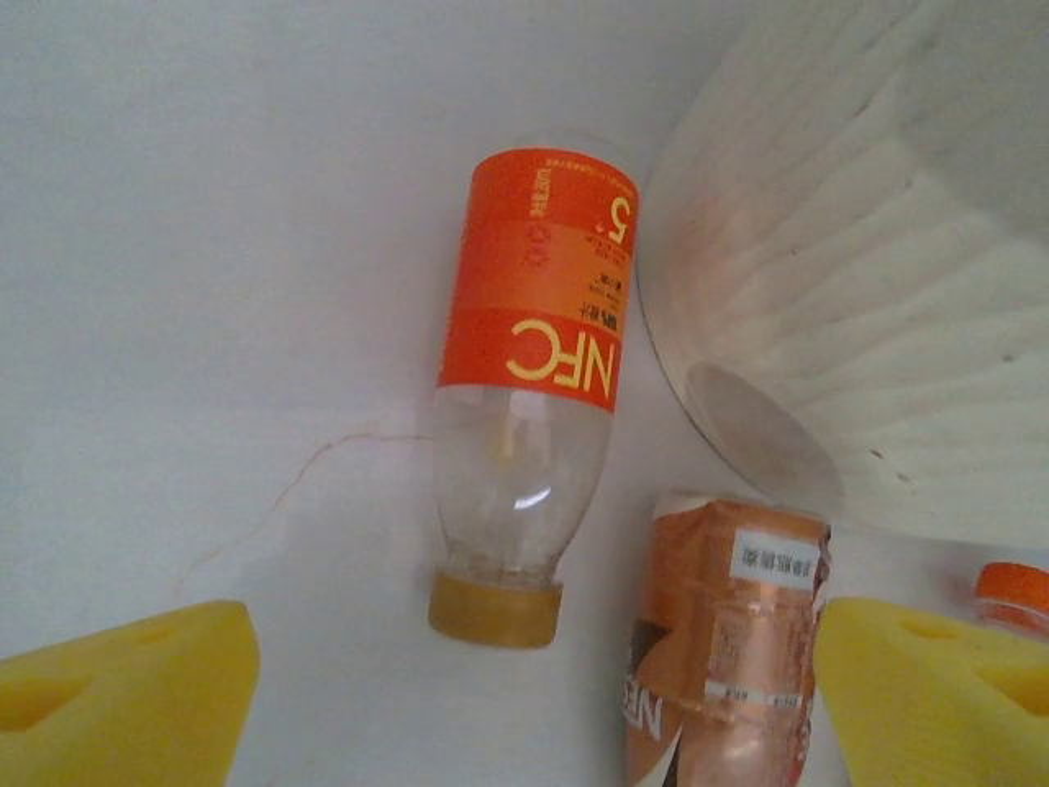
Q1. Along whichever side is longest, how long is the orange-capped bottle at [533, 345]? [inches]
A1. 6 inches

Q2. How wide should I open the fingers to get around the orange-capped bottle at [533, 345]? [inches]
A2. 2 inches

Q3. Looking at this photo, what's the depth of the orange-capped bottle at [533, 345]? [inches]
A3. 7 inches

